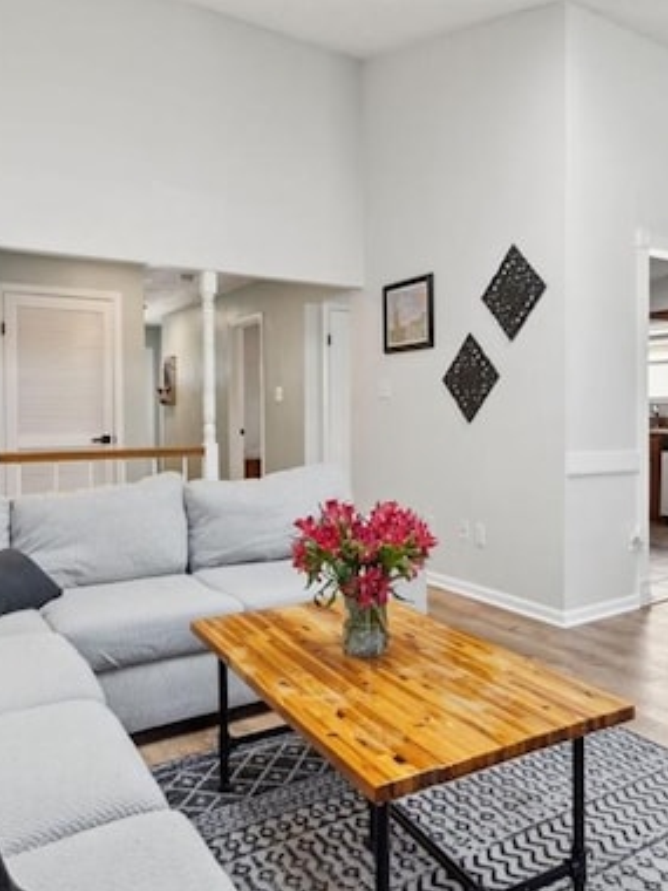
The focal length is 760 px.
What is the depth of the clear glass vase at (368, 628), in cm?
197.4
